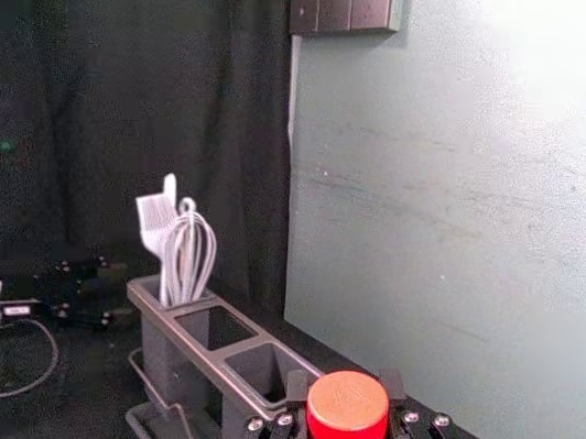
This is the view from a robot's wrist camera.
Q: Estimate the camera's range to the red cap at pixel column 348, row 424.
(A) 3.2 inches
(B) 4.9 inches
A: (B) 4.9 inches
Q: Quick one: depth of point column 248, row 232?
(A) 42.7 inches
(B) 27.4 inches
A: (A) 42.7 inches
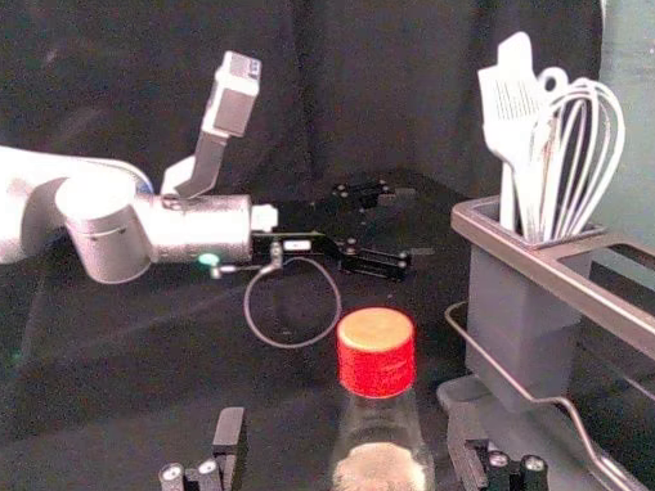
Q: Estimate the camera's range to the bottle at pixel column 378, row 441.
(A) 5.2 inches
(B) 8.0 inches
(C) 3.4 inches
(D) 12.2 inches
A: (B) 8.0 inches
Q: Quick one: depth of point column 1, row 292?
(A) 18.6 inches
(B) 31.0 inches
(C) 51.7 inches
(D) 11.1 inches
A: (B) 31.0 inches
